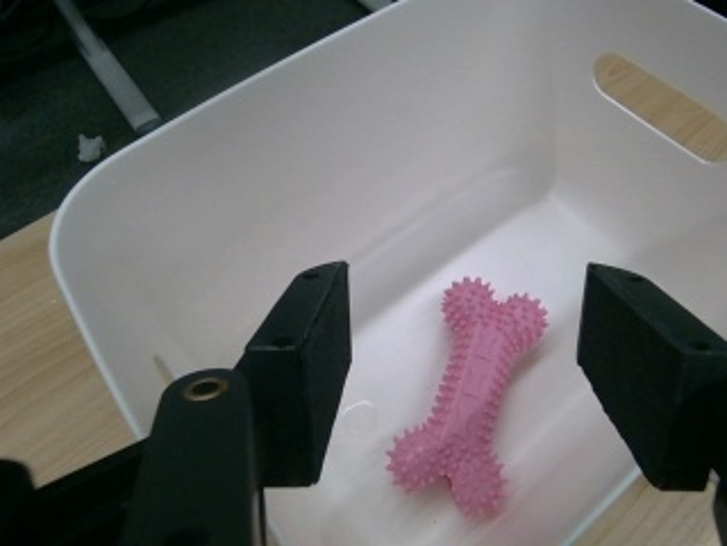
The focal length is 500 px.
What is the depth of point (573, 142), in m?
0.302
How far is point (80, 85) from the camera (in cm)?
133.1
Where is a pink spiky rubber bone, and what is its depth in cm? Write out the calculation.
Pixel: (444, 449)
Endpoints: (445, 478), (508, 298)
Size in the image = sqrt((508 - 445)^2 + (478 - 298)^2) = 191 px
Actual size ≈ 9.7 cm
Distance = focal length * actual size / size in the image = 500 * 9.7 / 191 = 25.4 cm
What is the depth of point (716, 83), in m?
0.216
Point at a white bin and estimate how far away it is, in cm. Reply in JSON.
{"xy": [425, 153], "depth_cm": 28.6}
